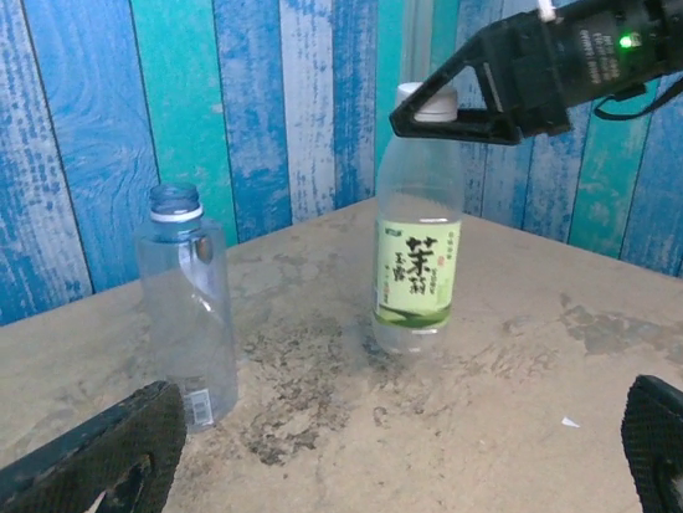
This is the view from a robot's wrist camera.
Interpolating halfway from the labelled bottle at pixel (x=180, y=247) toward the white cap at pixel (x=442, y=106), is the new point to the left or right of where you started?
right
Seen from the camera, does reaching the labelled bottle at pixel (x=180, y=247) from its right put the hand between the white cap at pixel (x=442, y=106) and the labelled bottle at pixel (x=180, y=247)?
yes
